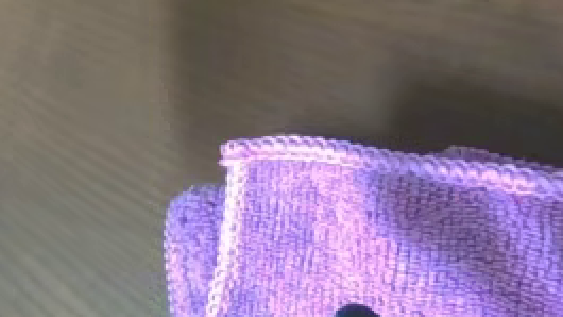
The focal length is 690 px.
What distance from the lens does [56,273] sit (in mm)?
246

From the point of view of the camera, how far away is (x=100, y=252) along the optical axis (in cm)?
23.9

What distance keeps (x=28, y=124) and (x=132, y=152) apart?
59mm

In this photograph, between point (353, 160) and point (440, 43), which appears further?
point (440, 43)

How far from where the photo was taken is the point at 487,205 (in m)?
0.143

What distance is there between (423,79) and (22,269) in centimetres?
16.2

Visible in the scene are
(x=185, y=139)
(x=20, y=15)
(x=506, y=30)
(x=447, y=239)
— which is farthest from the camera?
(x=20, y=15)

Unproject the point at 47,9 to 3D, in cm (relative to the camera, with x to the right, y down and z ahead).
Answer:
(-9.8, -6.3, 27.6)

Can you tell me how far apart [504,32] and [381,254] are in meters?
0.076

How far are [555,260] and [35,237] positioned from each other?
183mm

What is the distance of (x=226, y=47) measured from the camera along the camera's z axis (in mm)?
230

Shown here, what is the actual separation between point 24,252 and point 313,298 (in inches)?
5.74

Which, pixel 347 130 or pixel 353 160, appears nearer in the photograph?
pixel 353 160

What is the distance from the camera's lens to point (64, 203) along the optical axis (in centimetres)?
25.1

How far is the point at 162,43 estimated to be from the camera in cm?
24.3

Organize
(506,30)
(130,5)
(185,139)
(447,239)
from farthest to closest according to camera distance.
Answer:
(130,5), (185,139), (506,30), (447,239)

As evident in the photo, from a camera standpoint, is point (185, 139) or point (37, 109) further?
point (37, 109)

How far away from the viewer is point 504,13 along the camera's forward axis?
19.1cm

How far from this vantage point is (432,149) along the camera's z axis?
19.3cm

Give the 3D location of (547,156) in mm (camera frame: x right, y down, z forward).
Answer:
(62, -1, 181)

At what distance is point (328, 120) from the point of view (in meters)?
0.208

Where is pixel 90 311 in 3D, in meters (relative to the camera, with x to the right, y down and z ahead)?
(-0.067, 0.054, 0.236)
